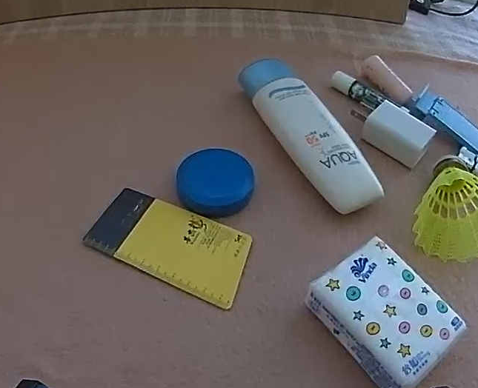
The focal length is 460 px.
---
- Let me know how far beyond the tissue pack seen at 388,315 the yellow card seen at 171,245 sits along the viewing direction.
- The gap is 5.2 centimetres.
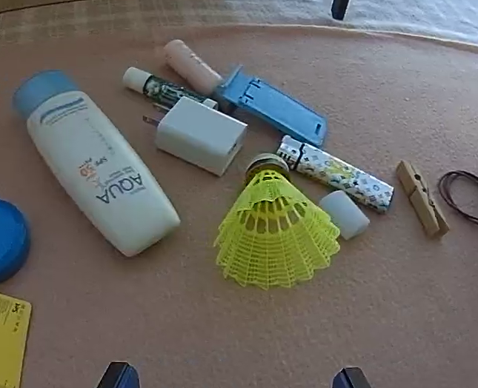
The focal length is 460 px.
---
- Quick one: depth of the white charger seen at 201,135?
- That's 27.1 centimetres.
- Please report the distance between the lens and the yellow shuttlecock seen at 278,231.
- Around 22.9 centimetres.
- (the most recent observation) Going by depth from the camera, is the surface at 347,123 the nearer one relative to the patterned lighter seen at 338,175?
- No
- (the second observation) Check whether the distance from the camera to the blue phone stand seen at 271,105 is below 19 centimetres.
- No
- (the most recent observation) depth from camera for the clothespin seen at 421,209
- 29.1 centimetres.
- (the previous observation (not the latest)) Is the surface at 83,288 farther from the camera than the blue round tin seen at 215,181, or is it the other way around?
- The blue round tin seen at 215,181 is further away.
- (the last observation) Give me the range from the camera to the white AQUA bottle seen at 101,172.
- The camera is 24.0 centimetres from the white AQUA bottle seen at 101,172.
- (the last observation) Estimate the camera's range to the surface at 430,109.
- It's about 37.2 centimetres away.
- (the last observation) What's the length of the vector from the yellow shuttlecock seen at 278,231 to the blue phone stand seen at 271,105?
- approx 11.5 centimetres
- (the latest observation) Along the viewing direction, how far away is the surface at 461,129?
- The depth is 36.7 centimetres.
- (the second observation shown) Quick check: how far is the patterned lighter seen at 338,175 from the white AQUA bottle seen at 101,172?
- Just about 14.6 centimetres.
